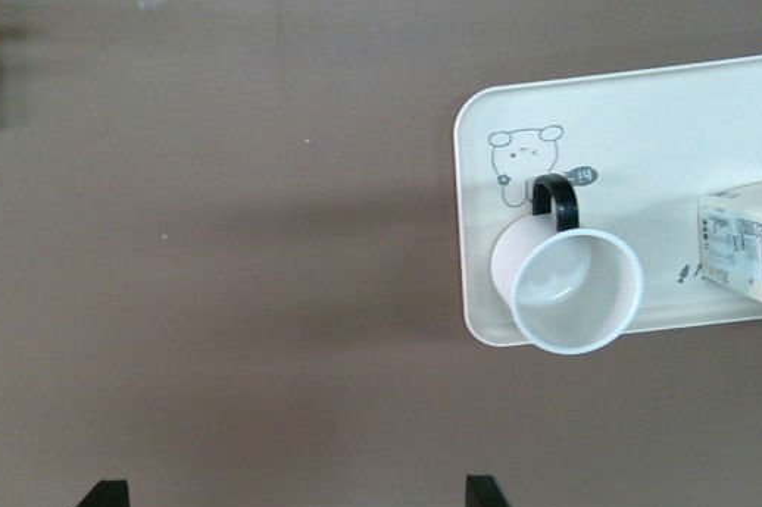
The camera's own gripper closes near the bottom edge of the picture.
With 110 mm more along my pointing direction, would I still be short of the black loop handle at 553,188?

yes

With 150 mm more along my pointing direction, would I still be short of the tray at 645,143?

yes

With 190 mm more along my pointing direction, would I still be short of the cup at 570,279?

yes

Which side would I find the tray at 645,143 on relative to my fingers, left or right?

right

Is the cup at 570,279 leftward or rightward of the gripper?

right

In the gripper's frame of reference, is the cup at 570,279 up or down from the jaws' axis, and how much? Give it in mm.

up by 30 mm

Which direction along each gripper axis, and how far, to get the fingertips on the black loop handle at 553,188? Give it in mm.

right by 163 mm, up by 102 mm, forward by 248 mm

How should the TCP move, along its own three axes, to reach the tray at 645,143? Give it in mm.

right by 256 mm, up by 142 mm, forward by 303 mm

